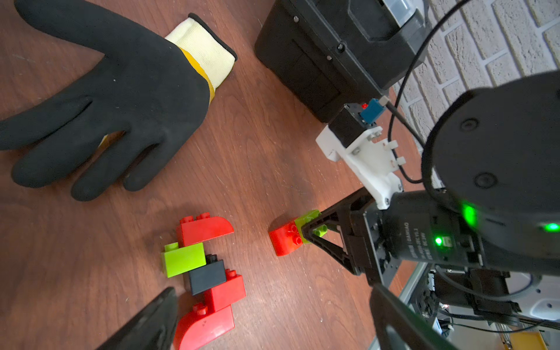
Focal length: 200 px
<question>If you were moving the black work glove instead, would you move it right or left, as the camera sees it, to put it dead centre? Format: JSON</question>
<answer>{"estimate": "right"}</answer>
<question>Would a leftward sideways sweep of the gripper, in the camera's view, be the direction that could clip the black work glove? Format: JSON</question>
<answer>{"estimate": "yes"}</answer>
